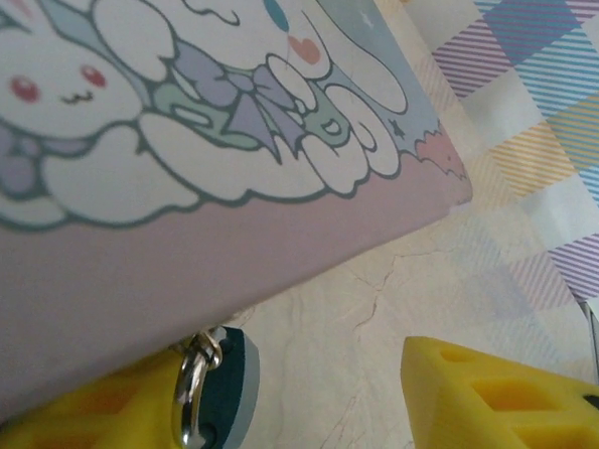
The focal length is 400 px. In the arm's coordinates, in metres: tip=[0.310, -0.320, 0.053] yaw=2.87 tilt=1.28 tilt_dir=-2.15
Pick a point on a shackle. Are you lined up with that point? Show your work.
Shackle: pixel (189, 395)
Going straight down, the gripper lands at: (216, 389)
Error right in the image ~ -0.022 m
Error up in the image ~ -0.010 m
Image right, in the arm's axes = (cos(yaw), sin(yaw)) = (cos(2.87), sin(2.87)) = (-0.963, 0.268)
Image up, in the arm's axes = (-sin(yaw), cos(yaw)) = (-0.268, -0.963)
Move = error right * image right + error up * image up = -0.022 * (-0.963, 0.268) + (-0.010) * (-0.268, -0.963) = (0.024, 0.004) m
Target = tip + move = (0.310, -0.320) + (0.024, 0.004) = (0.334, -0.316) m
Distance to move = sqrt(0.024**2 + 0.004**2) = 0.024 m
Lined up (within 0.02 m)? 0.024 >= 0.02, so no
